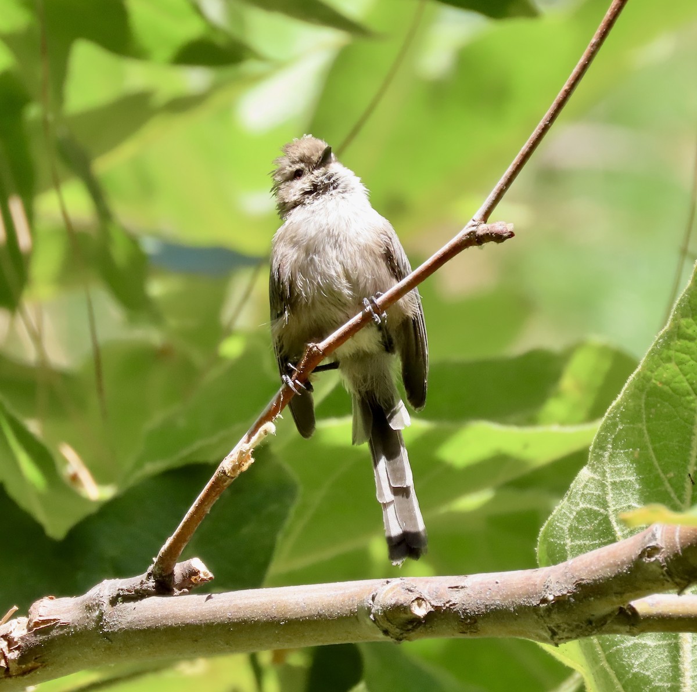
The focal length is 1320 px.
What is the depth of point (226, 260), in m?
0.382
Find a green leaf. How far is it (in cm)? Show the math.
Position in the image: (111, 235)
Edge pixels: (66, 131), (142, 309)
Apparent span = √((142 − 66)² + (309 − 131)²) = 194 px
Actual span ≈ 5.2 cm
Distance = focal length × actual span ÷ apparent span = 1320 × 5.2 ÷ 194 = 35.4 cm
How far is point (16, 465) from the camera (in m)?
0.309
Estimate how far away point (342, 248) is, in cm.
34.7
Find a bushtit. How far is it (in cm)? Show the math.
Position in the image: (335, 292)
Edge pixels: (300, 139), (415, 557)
Apparent span = √((415 − 300)² + (557 − 139)²) = 434 px
Actual span ≈ 11.4 cm
Distance = focal length × actual span ÷ apparent span = 1320 × 11.4 ÷ 434 = 34.7 cm
